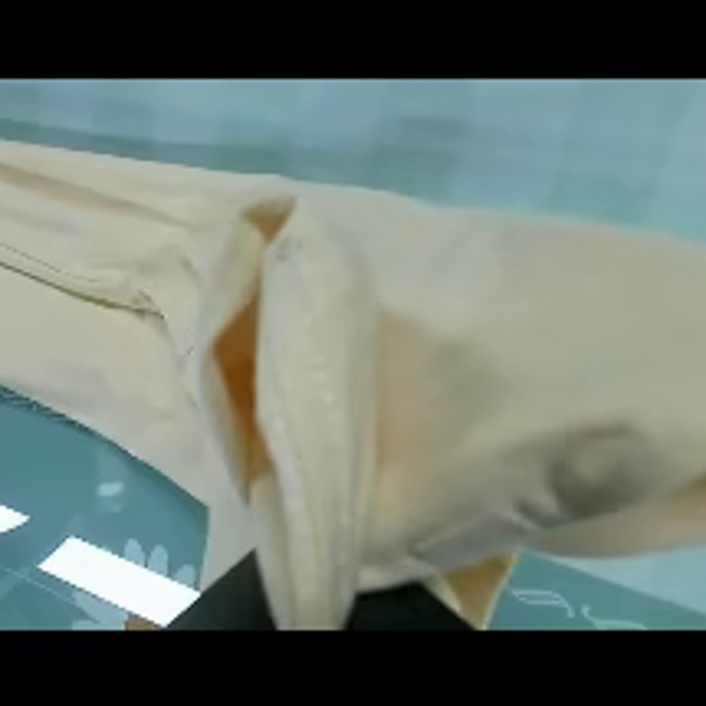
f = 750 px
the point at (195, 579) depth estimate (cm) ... 41.3
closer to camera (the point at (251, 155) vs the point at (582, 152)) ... point at (582, 152)
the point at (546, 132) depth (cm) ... 29.3
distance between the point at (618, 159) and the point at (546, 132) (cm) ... 2.8
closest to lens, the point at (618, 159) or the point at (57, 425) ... point at (618, 159)
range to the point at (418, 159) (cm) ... 31.6
